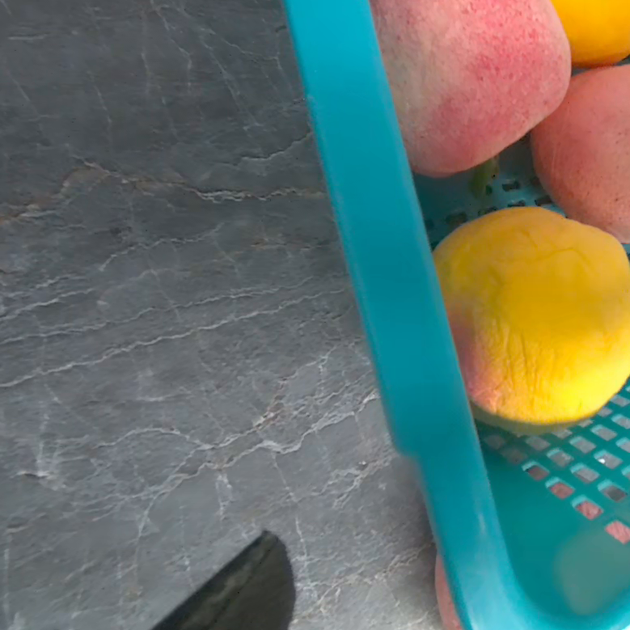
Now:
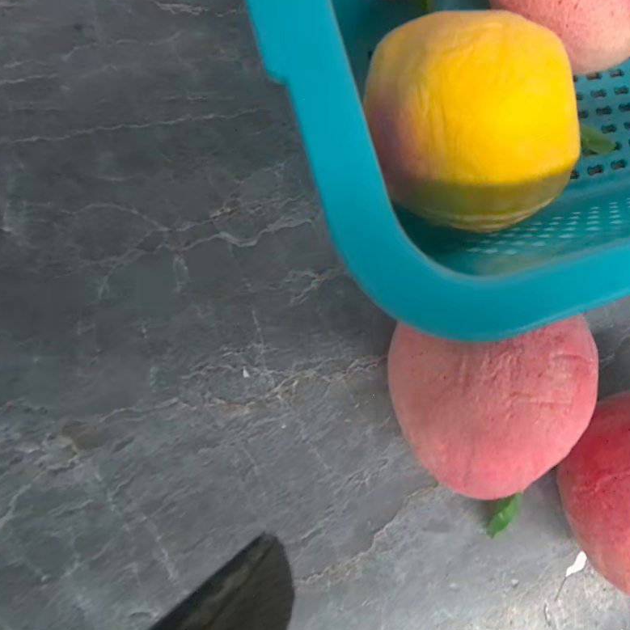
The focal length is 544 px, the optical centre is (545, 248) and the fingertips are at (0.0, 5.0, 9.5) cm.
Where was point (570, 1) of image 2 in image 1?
[627, 200]
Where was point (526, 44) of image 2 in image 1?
[597, 266]
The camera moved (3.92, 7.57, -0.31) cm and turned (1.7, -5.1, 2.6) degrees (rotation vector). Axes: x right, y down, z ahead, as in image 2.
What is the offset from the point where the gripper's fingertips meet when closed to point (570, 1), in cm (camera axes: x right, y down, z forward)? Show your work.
Match in image 1: (627, 200)
Lens distortion: small
Without the rotation = (627, 200) rotated by (-1.7, 5.1, -2.6) degrees = (675, 211)
Parallax in y = 211 - 1 = 210 px
Pixels from centre = 211 - 248 = -37 px
Depth = (focal length * move down - pixels from centre * move ahead) / parallax = (544 * 7.57 - (-37) * (-0.31)) / 210 = (4118.08 - 11.47) / 210 = 4106.61 / 210 = 19.6 cm
Right of the camera ~ 0.9 cm
Down from the camera ~ -8.4 cm
Offset = (right, down, depth) - fingertips = (0.9, -8.4, 19.6) - (0.0, 5.0, 9.5) = (0.9, -13.4, 10.1) cm
Between the fingers? no
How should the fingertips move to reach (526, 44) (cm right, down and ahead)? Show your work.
Match in image 1: (597, 266)
Lens distortion: small
Without the rotation = (597, 266) rotated by (-1.7, 5.1, -2.6) degrees = (648, 279)
Parallax in y = 279 - 44 = 235 px
Pixels from centre = 279 - 248 = 31 px
Depth = (focal length * move down - pixels from centre * move ahead) / parallax = (544 * 7.57 - 31 * (-0.31)) / 235 = (4118.08 - (-9.61)) / 235 = 4127.69 / 235 = 17.6 cm
Right of the camera ~ -0.6 cm
Down from the camera ~ -6.2 cm
Offset = (right, down, depth) - fingertips = (-0.6, -6.2, 17.6) - (0.0, 5.0, 9.5) = (-0.6, -11.2, 8.1) cm
Between the fingers? no
